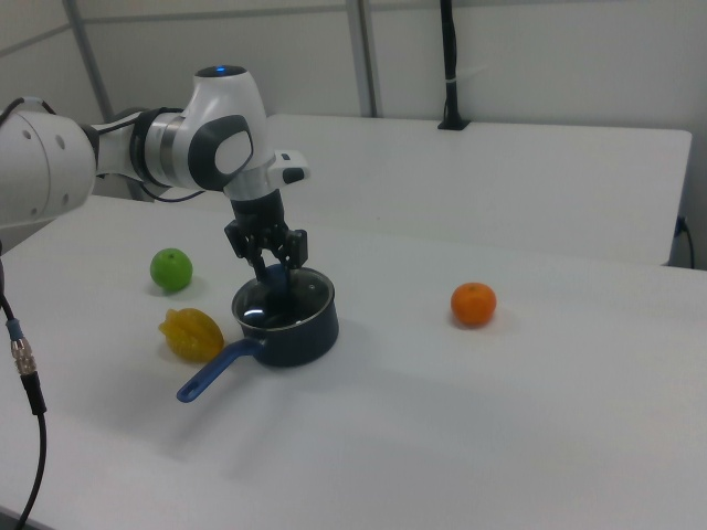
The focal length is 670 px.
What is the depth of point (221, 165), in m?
0.849
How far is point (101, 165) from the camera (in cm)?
83.5
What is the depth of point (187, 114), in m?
0.849
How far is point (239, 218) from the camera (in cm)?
99.5
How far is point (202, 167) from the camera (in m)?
0.834
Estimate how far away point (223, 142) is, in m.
0.842
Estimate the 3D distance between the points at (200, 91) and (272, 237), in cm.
25.4
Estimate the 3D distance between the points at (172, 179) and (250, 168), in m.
0.117
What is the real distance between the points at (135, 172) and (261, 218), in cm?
19.0
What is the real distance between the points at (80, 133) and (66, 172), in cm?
5.1
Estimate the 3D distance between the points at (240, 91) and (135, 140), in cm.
15.0
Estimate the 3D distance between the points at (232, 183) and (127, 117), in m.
0.163
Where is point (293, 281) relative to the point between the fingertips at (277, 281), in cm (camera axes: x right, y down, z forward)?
2.8, -0.1, -2.8
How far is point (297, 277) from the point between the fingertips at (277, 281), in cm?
4.2
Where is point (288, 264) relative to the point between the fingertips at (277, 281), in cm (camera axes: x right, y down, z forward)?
2.3, -2.7, -5.2
